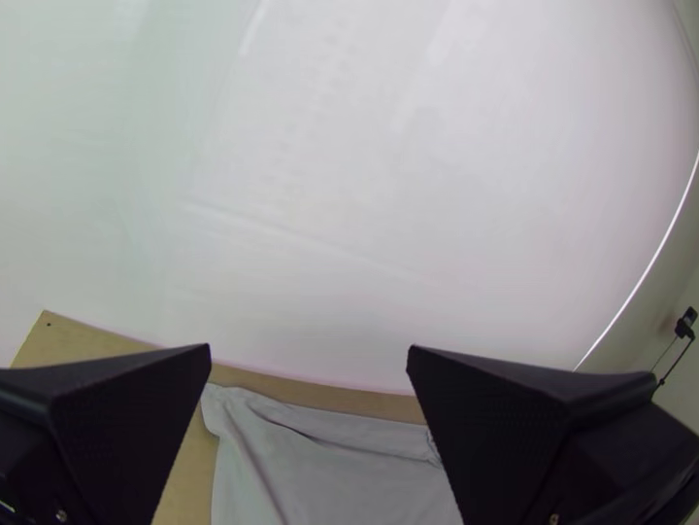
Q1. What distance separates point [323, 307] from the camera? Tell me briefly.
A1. 19.5 inches, roughly.

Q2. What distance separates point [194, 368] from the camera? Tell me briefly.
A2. 3.4 inches, roughly.

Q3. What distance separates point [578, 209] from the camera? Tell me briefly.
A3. 21.1 inches, roughly.

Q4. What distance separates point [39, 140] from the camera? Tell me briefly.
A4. 10.0 inches, roughly.

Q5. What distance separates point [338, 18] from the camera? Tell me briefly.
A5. 11.3 inches, roughly.

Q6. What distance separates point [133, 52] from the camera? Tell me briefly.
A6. 9.7 inches, roughly.

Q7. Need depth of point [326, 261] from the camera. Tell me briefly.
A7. Close to 17.9 inches.

